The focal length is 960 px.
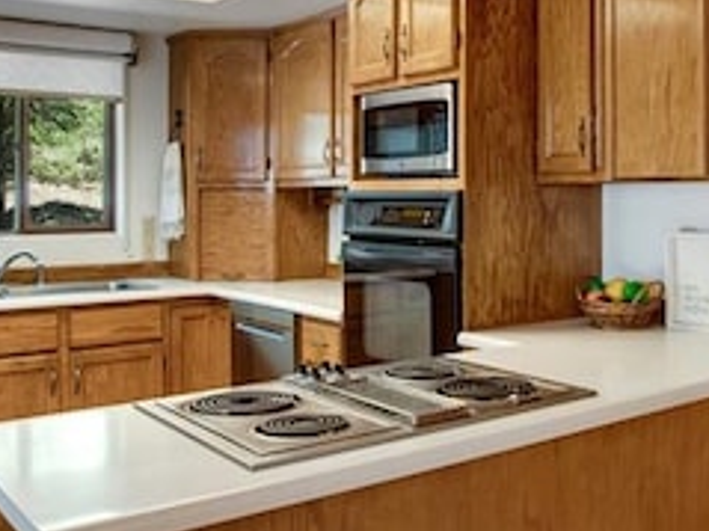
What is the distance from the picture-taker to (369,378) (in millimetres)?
2316

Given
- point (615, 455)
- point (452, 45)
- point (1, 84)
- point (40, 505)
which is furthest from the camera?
point (1, 84)

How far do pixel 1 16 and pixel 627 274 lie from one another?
3280mm

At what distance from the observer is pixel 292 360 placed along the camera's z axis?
13.3 feet

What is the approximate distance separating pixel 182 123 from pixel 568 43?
268 centimetres

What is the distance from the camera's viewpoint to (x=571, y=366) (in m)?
2.43

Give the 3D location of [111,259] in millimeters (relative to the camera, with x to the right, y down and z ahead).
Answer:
(-1212, -30, 5394)

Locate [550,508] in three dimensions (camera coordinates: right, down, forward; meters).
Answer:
(0.40, 0.50, 1.91)

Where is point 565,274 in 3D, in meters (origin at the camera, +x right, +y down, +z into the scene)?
(0.75, 0.03, 3.33)

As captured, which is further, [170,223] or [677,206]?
[170,223]

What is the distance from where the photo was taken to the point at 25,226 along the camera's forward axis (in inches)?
206

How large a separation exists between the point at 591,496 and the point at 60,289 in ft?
12.1

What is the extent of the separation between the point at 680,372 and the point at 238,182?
10.6 feet

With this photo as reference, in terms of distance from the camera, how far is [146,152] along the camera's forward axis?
5.41m

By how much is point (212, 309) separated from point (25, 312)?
80 centimetres

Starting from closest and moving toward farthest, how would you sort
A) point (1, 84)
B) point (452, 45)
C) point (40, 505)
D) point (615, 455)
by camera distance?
point (40, 505) → point (615, 455) → point (452, 45) → point (1, 84)

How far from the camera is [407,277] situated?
3341 millimetres

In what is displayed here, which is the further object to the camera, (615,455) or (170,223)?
(170,223)

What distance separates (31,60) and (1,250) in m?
0.93

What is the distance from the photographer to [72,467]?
170cm

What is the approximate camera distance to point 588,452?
1965mm

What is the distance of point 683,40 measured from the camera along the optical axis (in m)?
2.27

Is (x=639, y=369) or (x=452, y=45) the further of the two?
(x=452, y=45)
